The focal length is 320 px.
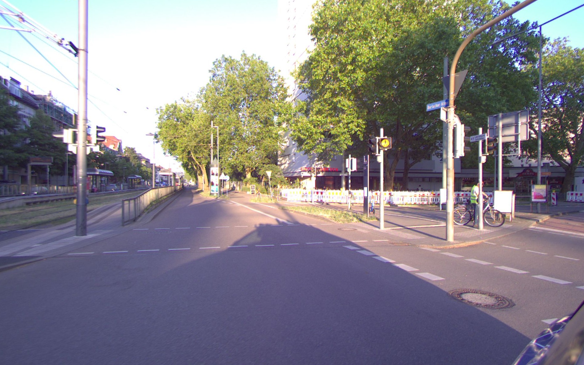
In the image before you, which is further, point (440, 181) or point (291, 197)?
point (440, 181)

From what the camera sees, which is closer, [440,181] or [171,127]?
[440,181]

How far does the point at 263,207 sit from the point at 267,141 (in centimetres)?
2865

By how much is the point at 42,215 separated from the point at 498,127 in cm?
2114

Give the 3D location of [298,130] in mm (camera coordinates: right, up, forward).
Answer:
(568, 4673, 30375)

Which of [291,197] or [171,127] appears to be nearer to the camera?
[291,197]

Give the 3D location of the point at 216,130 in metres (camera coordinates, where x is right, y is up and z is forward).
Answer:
(-10.88, 7.15, 45.69)

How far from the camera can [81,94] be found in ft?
30.2

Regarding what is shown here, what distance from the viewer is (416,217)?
47.0 feet

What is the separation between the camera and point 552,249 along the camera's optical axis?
8.13 m

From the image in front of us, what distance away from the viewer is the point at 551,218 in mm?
14770

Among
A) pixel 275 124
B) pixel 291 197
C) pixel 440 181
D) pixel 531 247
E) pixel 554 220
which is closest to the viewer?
pixel 531 247

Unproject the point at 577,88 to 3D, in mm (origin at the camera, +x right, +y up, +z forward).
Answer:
(30483, 9624, 35304)

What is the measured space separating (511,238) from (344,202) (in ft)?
61.2

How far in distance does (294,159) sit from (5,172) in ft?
133

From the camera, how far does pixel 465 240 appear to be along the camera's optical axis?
9.00m

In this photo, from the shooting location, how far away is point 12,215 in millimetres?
15016

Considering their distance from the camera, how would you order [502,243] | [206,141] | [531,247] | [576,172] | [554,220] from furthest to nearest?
[206,141], [576,172], [554,220], [502,243], [531,247]

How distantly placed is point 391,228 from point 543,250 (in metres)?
4.37

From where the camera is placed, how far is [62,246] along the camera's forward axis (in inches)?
300

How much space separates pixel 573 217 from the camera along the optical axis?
16.0m

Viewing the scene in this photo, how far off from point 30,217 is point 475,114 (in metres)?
26.3

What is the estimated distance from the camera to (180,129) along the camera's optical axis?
59.7 metres
